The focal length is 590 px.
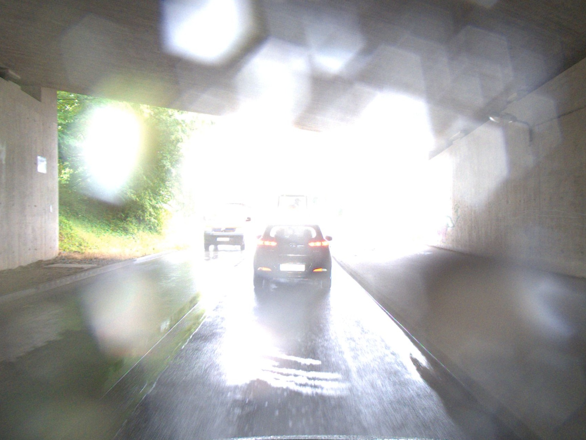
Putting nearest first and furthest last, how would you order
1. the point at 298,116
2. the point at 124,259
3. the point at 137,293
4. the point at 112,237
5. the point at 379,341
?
the point at 379,341
the point at 137,293
the point at 124,259
the point at 298,116
the point at 112,237

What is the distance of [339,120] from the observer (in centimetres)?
2171

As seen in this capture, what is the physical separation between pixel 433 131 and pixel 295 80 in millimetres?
8393

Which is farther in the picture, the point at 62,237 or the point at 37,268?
the point at 62,237

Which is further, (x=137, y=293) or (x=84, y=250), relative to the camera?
(x=84, y=250)

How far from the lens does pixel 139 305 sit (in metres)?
10.2

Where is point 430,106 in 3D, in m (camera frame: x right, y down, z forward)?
(4.48, -3.55, 19.22)

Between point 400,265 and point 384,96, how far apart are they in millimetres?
4992

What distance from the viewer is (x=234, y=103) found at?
63.9 feet

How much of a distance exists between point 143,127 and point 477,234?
1517 centimetres

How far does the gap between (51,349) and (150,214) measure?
21.6 m

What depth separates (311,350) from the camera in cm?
1195

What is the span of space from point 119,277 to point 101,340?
791 centimetres

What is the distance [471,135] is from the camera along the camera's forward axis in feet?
69.6

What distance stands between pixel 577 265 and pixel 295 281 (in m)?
6.66

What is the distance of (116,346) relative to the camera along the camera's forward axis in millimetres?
7039

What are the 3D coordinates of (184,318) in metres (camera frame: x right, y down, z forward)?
(-1.64, 1.41, 8.95)

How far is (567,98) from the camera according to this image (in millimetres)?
13911

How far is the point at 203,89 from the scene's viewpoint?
17.8m

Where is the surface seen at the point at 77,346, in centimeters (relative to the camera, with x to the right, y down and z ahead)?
(-261, 145, 720)

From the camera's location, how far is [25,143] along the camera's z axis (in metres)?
16.7

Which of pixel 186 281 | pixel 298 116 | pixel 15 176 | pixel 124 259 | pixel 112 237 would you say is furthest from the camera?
pixel 112 237

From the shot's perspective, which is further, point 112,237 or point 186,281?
point 112,237
